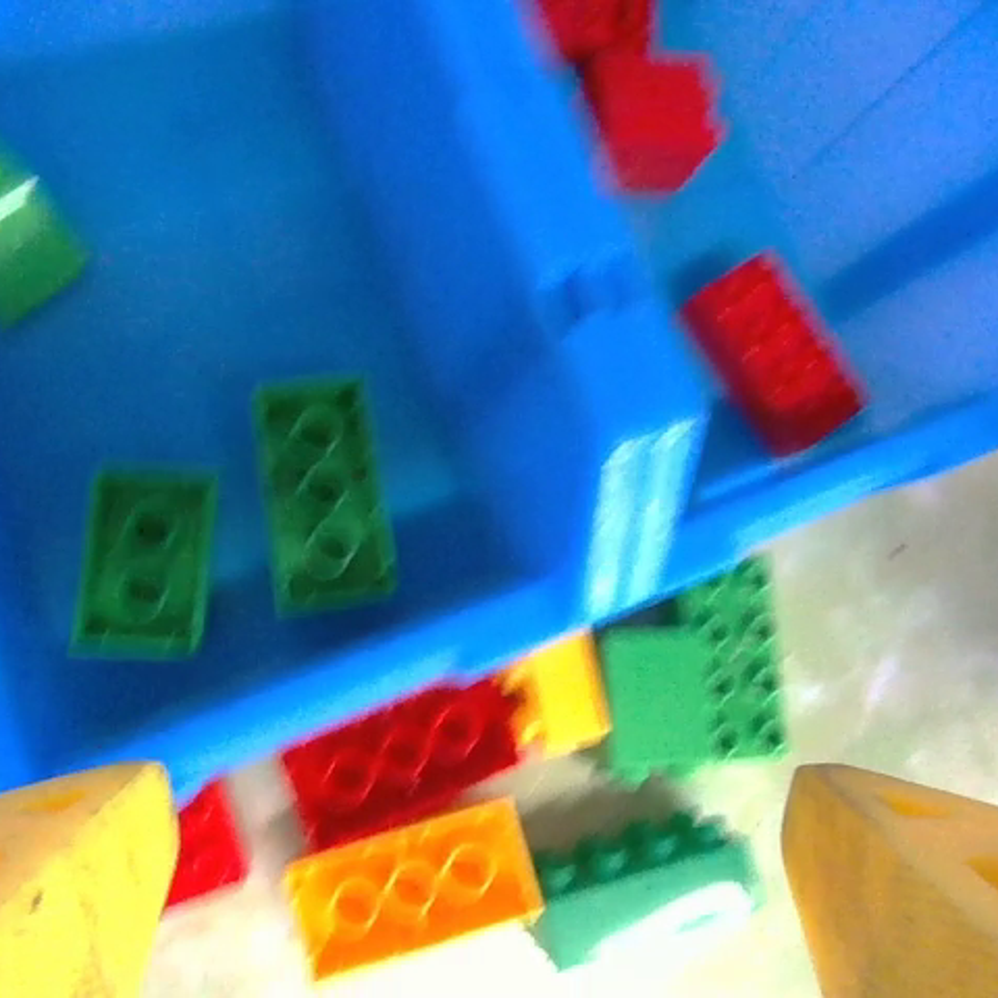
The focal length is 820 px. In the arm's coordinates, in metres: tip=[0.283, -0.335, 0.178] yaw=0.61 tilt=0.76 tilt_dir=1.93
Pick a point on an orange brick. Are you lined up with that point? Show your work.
Orange brick: pixel (412, 886)
Where the gripper would land if lowered straight down: (377, 714)
Error right in the image ≈ 0.015 m
Error up in the image ≈ -0.047 m
Image right, in the arm's axes = (cos(yaw), sin(yaw)) = (cos(0.61), sin(0.61)) = (0.820, 0.573)
Image up, in the arm's axes = (-sin(yaw), cos(yaw)) = (-0.573, 0.820)
Move = error right · image right + error up · image up = 0.015 · (0.820, 0.573) + (-0.047) · (-0.573, 0.820) = (0.039, -0.030) m
Target = tip + move = (0.283, -0.335) + (0.039, -0.030) = (0.322, -0.365) m
Length of the move = √(0.039² + (-0.030)²) = 0.049 m
Lined up (within 0.02 m)? 0.049 ≥ 0.02, so no
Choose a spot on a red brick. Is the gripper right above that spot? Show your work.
Red brick: pixel (406, 759)
Where the gripper would land if lowered straight down: (377, 714)
Error right in the image ≈ 0.012 m
Error up in the image ≈ -0.014 m
Image right, in the arm's axes = (cos(yaw), sin(yaw)) = (cos(0.61), sin(0.61)) = (0.820, 0.573)
Image up, in the arm's axes = (-sin(yaw), cos(yaw)) = (-0.573, 0.820)
Move = error right · image right + error up · image up = 0.012 · (0.820, 0.573) + (-0.014) · (-0.573, 0.820) = (0.018, -0.005) m
Target = tip + move = (0.283, -0.335) + (0.018, -0.005) = (0.301, -0.340) m
Length of the move = √(0.018² + (-0.005)²) = 0.019 m
Lined up (within 0.02 m)? 0.019 < 0.02, so yes
